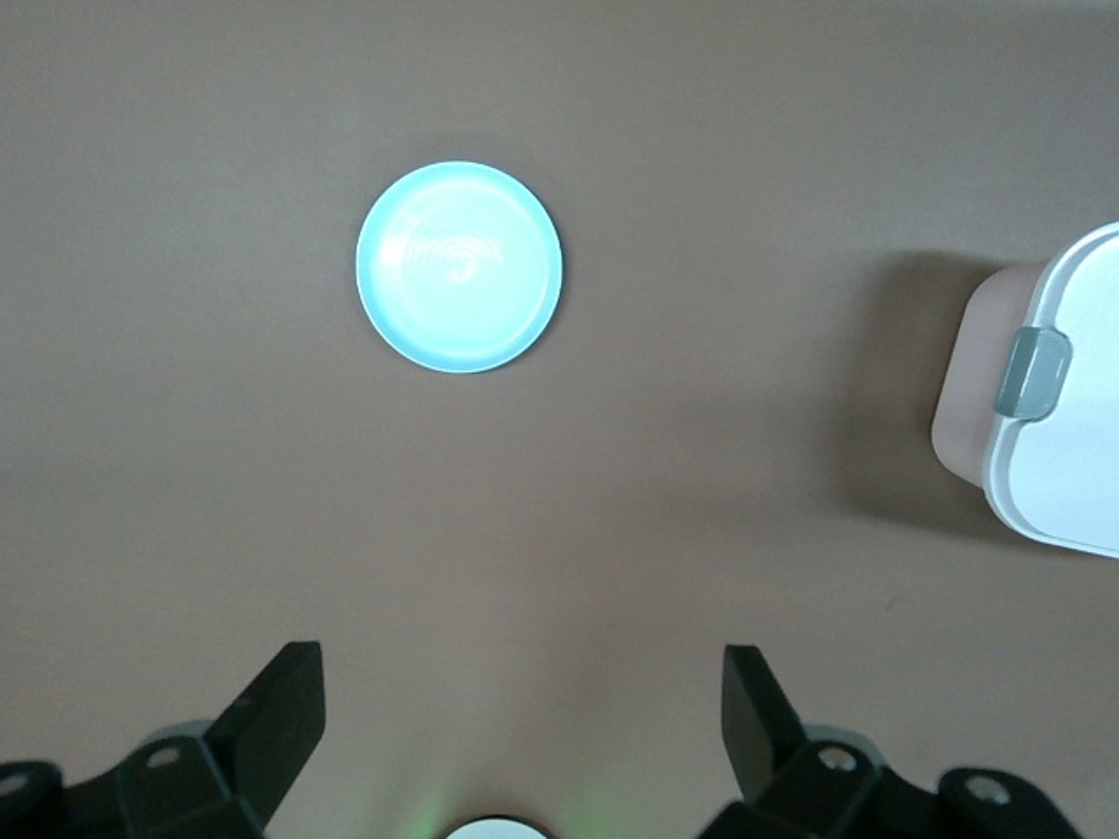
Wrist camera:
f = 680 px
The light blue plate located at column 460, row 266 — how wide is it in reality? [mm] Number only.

187

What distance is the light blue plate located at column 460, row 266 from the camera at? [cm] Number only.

61.1

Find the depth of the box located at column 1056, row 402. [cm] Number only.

47.8

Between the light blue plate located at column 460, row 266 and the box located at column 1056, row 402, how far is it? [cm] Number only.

48.1

